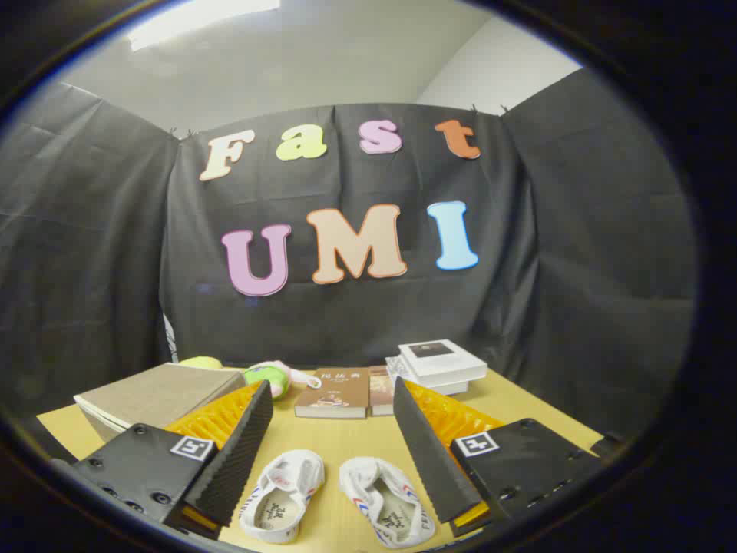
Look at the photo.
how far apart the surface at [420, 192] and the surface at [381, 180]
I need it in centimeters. 17.6 cm
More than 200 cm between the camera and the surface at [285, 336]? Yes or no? no
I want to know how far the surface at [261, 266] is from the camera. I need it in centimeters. 98.7 cm
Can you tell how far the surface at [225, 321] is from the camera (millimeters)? 956 mm
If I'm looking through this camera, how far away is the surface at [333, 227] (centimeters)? 99.8 cm
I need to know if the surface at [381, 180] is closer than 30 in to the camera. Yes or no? no
